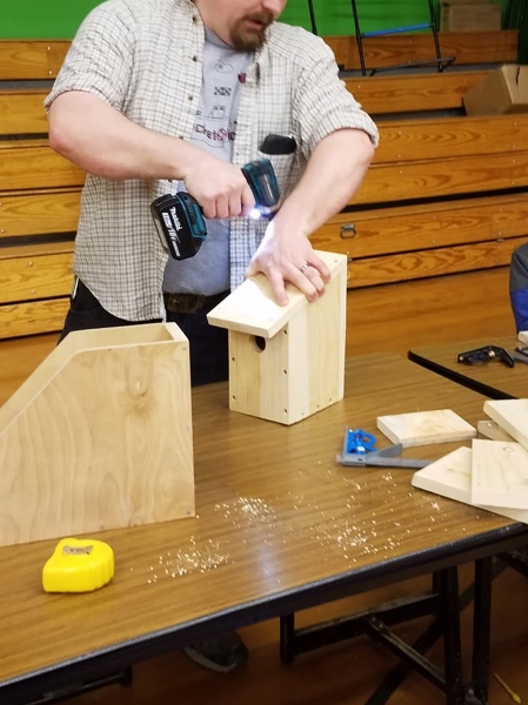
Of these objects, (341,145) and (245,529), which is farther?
(341,145)

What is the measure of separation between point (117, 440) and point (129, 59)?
0.95 metres

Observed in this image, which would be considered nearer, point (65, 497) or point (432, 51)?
point (65, 497)

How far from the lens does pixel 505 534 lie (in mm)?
1257

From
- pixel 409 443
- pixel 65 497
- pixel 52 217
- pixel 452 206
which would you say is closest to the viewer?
pixel 65 497

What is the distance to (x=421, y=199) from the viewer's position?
18.9 feet

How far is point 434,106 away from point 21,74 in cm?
274

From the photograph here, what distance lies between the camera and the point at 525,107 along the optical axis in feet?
19.3

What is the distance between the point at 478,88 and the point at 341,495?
5280mm

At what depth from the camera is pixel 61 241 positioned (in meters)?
4.86

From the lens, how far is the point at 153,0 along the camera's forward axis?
188 cm

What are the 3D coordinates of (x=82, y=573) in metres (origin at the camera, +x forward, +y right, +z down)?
(1.10, -0.22, 0.26)

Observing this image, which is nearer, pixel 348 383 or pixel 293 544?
pixel 293 544

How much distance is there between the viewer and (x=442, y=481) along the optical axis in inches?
52.8

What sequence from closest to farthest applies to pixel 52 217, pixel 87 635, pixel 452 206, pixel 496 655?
1. pixel 87 635
2. pixel 496 655
3. pixel 52 217
4. pixel 452 206

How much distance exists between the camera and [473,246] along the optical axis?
567cm

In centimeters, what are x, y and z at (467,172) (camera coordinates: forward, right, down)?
(573, 130, -115)

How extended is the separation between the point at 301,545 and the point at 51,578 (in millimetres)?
321

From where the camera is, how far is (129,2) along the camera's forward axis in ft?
6.11

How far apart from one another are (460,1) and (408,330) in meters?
3.50

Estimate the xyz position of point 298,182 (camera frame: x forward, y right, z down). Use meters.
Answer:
(1.93, 0.07, -0.37)

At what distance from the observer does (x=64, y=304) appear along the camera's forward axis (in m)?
4.49

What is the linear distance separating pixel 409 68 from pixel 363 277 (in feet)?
6.80
